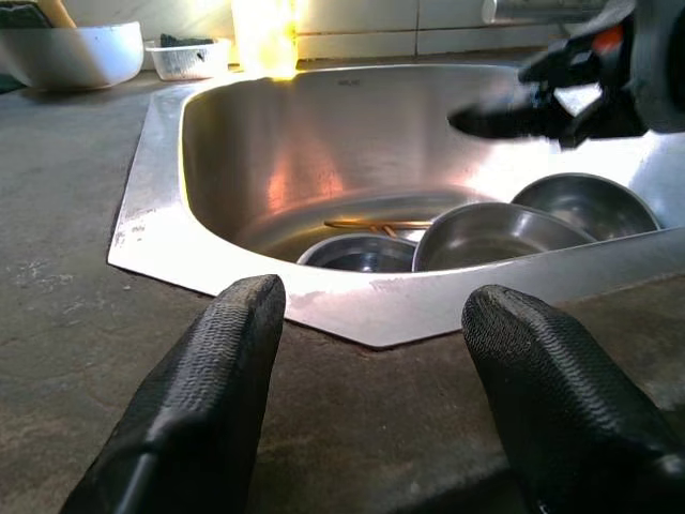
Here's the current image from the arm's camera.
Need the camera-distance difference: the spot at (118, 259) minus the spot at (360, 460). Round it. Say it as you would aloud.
seven centimetres

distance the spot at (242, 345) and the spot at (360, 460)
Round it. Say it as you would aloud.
three centimetres

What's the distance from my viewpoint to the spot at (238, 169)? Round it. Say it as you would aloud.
forty-eight centimetres

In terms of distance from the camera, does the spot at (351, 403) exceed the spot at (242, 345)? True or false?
true

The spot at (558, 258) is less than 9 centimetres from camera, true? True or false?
false

